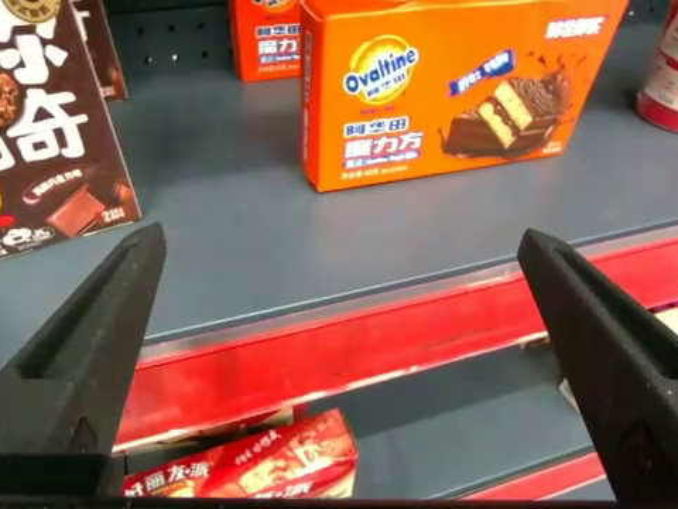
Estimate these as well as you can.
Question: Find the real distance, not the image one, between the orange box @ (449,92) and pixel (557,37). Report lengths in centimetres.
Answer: 6.5 cm

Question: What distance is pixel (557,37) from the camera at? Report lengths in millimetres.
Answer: 266 mm

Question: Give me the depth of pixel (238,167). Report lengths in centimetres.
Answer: 30.8 cm

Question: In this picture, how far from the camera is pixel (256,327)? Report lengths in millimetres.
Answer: 216 mm

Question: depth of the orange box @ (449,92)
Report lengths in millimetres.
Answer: 270 mm

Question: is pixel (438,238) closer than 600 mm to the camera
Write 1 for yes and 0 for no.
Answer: 1

